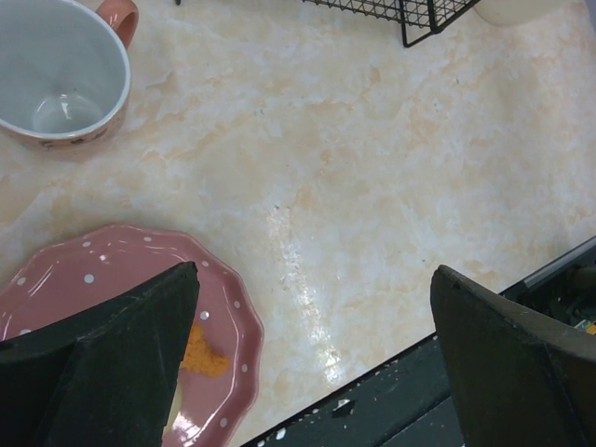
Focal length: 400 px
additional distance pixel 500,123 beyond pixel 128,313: 393 millimetres
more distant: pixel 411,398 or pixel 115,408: pixel 411,398
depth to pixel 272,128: 373 millimetres
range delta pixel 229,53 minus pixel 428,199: -70 millimetres
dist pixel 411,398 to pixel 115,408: 367 millimetres
